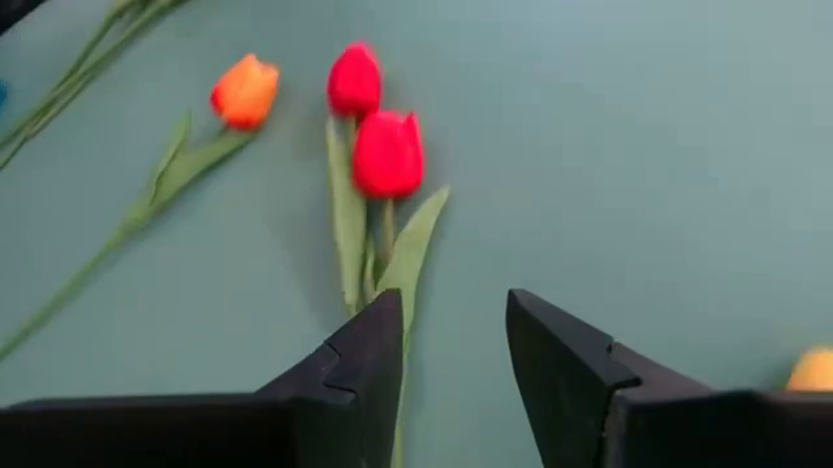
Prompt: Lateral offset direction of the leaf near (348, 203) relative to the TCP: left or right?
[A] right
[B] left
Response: B

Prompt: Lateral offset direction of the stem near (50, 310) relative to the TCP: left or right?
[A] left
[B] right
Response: A

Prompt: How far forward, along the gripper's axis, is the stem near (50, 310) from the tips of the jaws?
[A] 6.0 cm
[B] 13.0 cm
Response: B

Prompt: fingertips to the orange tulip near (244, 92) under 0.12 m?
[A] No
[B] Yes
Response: A

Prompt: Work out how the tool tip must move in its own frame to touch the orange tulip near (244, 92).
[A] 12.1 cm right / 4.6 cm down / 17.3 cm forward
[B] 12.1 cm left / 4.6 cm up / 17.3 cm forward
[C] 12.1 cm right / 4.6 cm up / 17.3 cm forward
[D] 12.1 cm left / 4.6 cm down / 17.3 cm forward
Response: B

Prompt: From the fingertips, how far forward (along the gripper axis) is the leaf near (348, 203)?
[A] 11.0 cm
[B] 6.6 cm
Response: A

